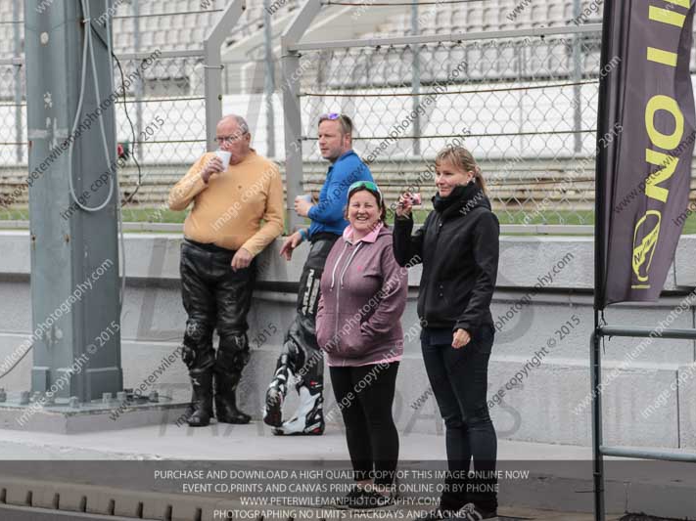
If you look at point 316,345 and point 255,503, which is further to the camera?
point 316,345

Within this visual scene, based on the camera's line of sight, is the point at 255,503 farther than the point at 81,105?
No

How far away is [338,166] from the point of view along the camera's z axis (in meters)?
17.6

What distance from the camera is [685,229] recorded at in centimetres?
2097

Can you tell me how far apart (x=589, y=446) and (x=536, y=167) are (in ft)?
6.75

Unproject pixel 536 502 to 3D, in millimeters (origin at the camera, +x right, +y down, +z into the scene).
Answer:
(977, 1255, 14940)

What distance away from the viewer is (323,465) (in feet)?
54.6

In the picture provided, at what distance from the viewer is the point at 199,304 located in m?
19.2

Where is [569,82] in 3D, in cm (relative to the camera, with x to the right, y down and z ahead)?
(139, -112, 1821)

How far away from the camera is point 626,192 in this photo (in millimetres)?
12393

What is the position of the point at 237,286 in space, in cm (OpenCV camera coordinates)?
(-73, 18, 1914)

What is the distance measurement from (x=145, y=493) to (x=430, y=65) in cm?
482

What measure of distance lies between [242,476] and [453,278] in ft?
8.48

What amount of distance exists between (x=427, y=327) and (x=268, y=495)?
61.8 inches

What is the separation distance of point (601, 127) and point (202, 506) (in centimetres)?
365

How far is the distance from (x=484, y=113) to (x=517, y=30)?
3.34ft

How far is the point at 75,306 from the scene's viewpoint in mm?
19074

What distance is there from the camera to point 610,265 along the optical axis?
41.3 feet

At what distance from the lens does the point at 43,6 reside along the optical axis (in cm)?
1898

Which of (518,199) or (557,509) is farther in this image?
(518,199)

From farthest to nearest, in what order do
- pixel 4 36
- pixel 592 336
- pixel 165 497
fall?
pixel 4 36 > pixel 165 497 > pixel 592 336

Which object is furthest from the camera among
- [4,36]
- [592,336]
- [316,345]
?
[4,36]

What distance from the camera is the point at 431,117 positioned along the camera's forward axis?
750 inches
